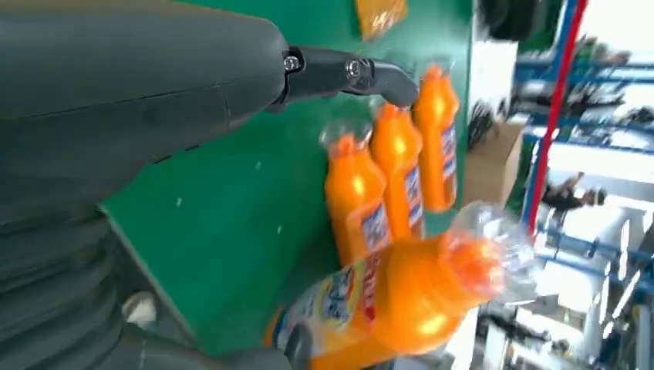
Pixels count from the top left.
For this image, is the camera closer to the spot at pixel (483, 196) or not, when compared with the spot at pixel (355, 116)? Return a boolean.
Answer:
false
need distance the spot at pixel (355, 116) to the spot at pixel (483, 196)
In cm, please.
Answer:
about 63.0 cm
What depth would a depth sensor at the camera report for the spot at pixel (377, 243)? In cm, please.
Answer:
about 43.4 cm
